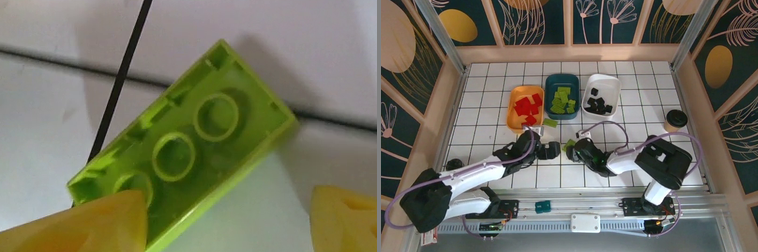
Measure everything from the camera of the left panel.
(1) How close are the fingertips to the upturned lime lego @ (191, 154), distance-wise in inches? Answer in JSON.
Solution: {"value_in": 0.7}
